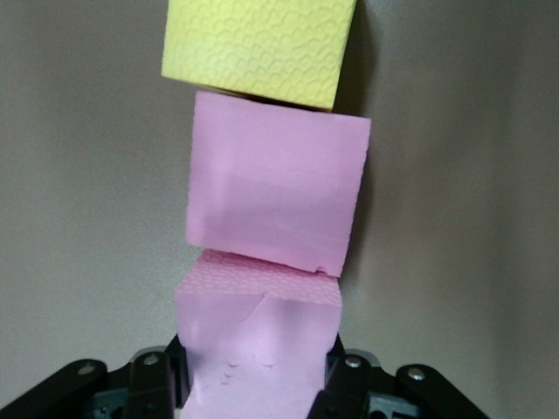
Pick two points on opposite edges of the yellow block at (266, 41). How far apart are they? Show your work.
Actual size ≈ 6.0 cm
Endpoints: (166, 23), (343, 55)
Apparent size = √((343 − 166)² + (55 − 23)²) = 180 px
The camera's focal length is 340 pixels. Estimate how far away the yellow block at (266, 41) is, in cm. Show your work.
Distance = focal length × actual size / apparent size = 340 × 6.0 / 180 = 11.3 cm
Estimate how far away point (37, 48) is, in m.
0.169
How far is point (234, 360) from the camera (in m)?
0.128
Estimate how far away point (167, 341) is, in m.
0.213
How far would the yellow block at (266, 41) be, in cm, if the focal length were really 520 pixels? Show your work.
Distance = focal length × actual size / apparent size = 520 × 6.0 / 180 = 17.3 cm
